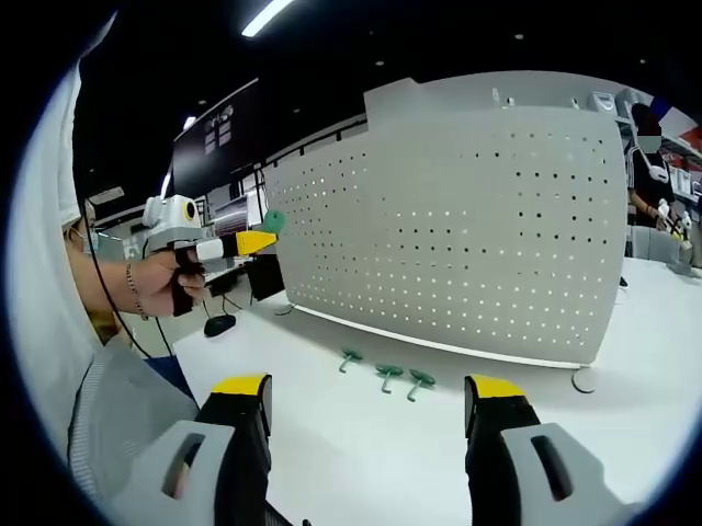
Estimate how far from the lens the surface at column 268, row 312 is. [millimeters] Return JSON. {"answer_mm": 608}
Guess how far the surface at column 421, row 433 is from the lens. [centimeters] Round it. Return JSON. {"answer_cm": 22}
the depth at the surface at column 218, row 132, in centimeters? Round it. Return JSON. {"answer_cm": 63}
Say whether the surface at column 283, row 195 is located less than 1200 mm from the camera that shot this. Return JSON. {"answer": true}
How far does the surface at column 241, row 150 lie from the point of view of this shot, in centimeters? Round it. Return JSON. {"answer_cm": 62}
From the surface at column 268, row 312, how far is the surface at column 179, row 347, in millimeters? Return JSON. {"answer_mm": 284}
